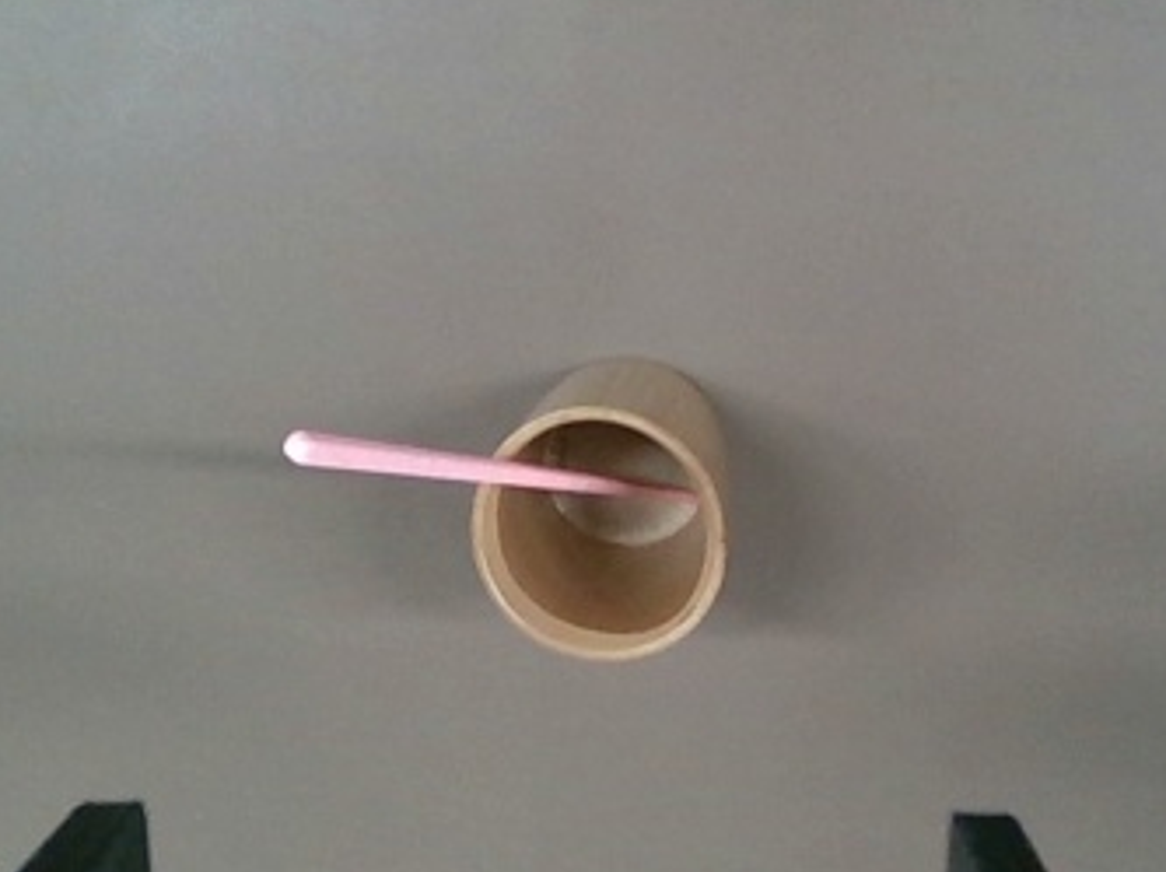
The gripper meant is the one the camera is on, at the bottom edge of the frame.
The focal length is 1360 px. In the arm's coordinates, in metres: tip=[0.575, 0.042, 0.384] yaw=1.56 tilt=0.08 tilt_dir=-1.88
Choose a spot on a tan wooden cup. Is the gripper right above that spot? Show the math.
Tan wooden cup: at (600, 572)
Going straight down, the gripper lands at: (673, 455)
Gap right in the picture ≈ -0.031 m
Gap up in the picture ≈ -0.055 m
Picture right, in the arm's axes = (cos(yaw), sin(yaw)) = (cos(1.56), sin(1.56)) = (0.011, 1.000)
Picture up, in the arm's axes = (-sin(yaw), cos(yaw)) = (-1.000, 0.011)
Move = gap right × picture right + gap up × picture up = -0.031 × (0.011, 1.000) + (-0.055) × (-1.000, 0.011) = (0.055, -0.032) m
Goal = tip + move = (0.575, 0.042) + (0.055, -0.032) = (0.630, 0.010) m
Length of the move = √(0.055² + (-0.032)²) = 0.064 m
Lined up (within 0.02 m)? 0.064 ≥ 0.02, so no
